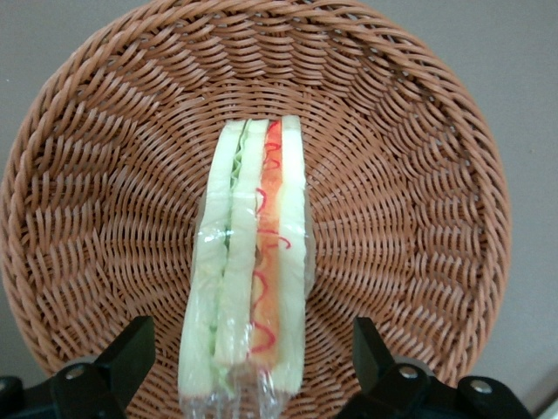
the basket weave at [418, 219] L/R of the gripper: right
vertical aim offset for the sandwich at [253, 271], gripper frame (m): 0.032 up
forward gap from fingertips along the tool axis to the basket weave at [418, 219] (m): 0.075
wrist frame vert delta from the tool axis to the basket weave at [418, 219] (m): 0.037 up
